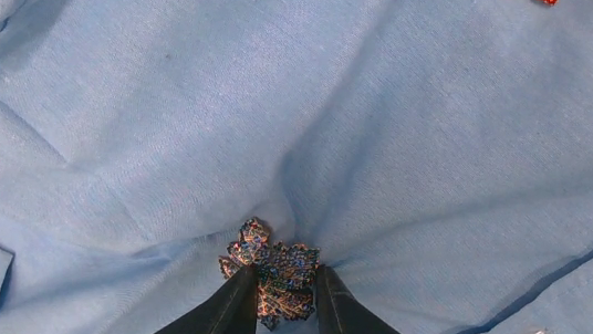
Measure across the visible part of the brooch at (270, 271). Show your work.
Real span ≈ 3.4 cm
Opposite edges: (230, 243), (312, 302)
Apparent span = √((312 − 230)² + (302 − 243)²) = 101 px
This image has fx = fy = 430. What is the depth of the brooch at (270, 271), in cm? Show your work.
Depth = focal length × real span ÷ apparent span = 430 × 3.4 ÷ 101 = 14.5 cm
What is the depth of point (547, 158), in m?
0.123
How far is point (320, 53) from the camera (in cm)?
12.4
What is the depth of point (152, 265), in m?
0.156
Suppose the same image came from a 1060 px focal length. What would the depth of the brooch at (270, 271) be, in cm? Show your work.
Depth = focal length × real span ÷ apparent span = 1060 × 3.4 ÷ 101 = 35.7 cm
